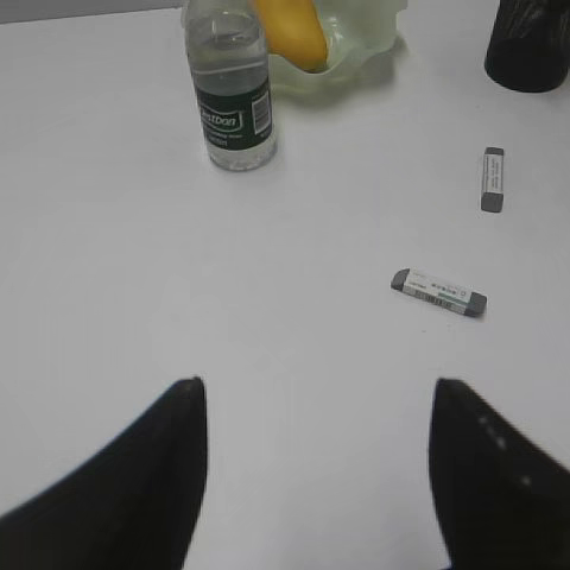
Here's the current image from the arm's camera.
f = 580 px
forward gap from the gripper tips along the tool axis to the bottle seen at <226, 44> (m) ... 0.339
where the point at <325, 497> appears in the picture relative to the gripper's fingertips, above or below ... below
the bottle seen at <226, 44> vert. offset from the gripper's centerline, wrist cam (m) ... up: 0.072
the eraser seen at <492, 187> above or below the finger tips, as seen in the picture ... above
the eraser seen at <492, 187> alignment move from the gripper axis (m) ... right: 0.143, then down: 0.032
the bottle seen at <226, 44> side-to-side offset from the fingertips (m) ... left: 0.060
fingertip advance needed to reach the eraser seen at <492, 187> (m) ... 0.354
